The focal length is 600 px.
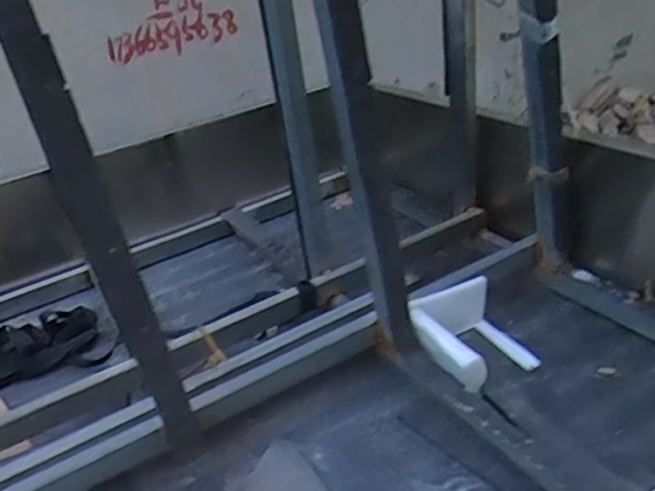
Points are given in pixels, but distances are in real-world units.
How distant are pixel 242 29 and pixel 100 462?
1762 mm

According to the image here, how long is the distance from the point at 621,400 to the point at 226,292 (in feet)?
3.23

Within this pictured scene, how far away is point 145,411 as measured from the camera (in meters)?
0.95

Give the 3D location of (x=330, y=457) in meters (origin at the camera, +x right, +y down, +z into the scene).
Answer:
(0.006, 0.363, 1.033)

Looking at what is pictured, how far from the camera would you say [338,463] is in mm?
1022

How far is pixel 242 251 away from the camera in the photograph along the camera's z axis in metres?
1.71

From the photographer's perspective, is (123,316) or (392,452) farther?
(392,452)

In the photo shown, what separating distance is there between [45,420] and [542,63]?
1.15 m

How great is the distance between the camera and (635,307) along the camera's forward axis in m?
1.18

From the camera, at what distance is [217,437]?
104.1 centimetres

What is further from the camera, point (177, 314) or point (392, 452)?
point (177, 314)

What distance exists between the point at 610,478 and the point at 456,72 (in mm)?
812

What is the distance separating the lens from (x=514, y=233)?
4.659 ft

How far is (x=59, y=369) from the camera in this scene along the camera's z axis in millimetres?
1357

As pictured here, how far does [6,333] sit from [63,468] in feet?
1.94

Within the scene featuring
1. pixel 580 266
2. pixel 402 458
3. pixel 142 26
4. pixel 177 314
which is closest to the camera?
pixel 402 458

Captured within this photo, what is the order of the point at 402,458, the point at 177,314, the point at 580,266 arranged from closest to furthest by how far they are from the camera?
the point at 402,458 < the point at 580,266 < the point at 177,314

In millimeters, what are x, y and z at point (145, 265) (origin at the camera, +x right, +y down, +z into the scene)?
(-512, 55, 1700)

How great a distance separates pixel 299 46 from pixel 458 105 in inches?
16.62

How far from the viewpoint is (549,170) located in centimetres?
118.7

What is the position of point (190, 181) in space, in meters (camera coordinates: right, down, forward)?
(-0.476, -0.223, 2.095)

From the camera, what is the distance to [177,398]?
955mm
